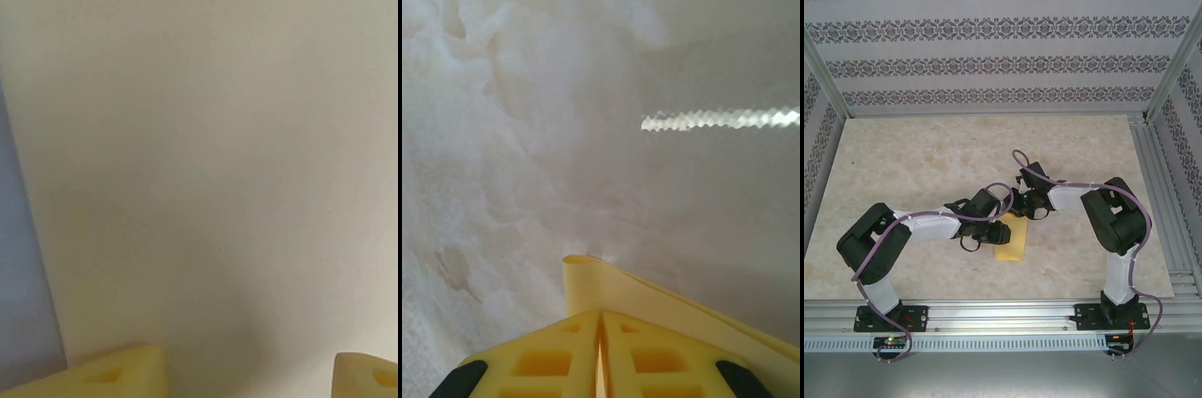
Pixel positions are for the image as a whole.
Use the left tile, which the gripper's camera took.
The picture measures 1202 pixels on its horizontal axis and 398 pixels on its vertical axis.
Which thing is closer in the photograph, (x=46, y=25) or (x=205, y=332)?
(x=46, y=25)

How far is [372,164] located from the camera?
0.106 meters

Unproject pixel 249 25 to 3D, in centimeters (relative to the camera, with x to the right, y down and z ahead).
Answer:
(0.8, -2.9, 9.0)

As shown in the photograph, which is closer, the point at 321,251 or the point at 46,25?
the point at 46,25

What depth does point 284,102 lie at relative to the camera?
0.314 ft

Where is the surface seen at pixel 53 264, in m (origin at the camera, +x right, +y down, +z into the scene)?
(-0.022, 0.010, 0.086)

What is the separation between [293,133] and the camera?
9.8cm

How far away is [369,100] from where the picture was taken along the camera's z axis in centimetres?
10.3

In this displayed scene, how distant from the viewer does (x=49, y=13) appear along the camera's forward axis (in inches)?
3.07

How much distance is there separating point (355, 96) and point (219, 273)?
0.138 feet

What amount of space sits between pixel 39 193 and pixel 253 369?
0.052 m

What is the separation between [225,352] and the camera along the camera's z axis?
0.332ft

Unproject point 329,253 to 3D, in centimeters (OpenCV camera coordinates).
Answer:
(2.6, 1.1, 10.6)

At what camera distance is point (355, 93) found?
0.332ft

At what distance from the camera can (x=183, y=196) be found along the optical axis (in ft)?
0.301

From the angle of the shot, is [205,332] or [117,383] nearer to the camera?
[117,383]

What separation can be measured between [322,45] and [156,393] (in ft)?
0.216

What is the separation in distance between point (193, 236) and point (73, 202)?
0.021 m

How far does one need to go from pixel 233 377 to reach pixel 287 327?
14mm

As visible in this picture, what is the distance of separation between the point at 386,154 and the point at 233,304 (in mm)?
43

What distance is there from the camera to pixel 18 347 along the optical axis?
0.086 metres
